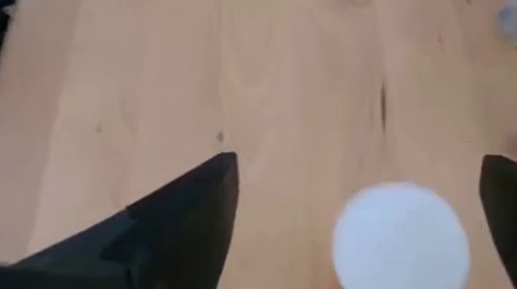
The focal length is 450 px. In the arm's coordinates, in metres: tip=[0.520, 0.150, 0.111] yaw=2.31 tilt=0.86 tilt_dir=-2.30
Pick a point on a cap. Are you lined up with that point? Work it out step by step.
Cap: pixel (401, 249)
Going straight down, the gripper lands at: (363, 224)
Gap right in the image ≈ 0.012 m
Gap up in the image ≈ -0.009 m
Image right, in the arm's axes = (cos(yaw), sin(yaw)) = (cos(2.31), sin(2.31)) = (-0.674, 0.739)
Image up, in the arm's axes = (-sin(yaw), cos(yaw)) = (-0.739, -0.674)
Move = gap right · image right + gap up · image up = 0.012 · (-0.674, 0.739) + (-0.009) · (-0.739, -0.674) = (-0.001, 0.015) m
Goal = tip + move = (0.520, 0.150) + (-0.001, 0.015) = (0.519, 0.165) m
Distance to move = √((-0.001)² + 0.015²) = 0.015 m
Lined up (within 0.02 m)? 0.015 < 0.02, so yes
